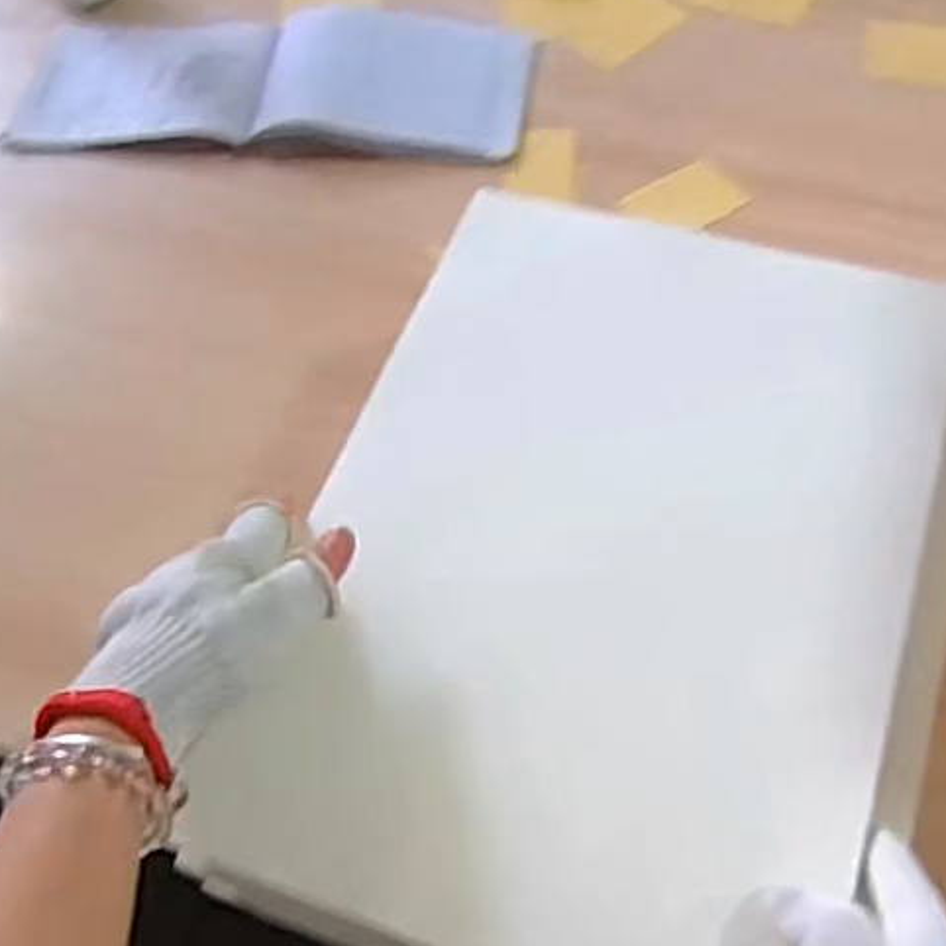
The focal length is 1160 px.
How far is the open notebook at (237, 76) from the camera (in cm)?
85.3
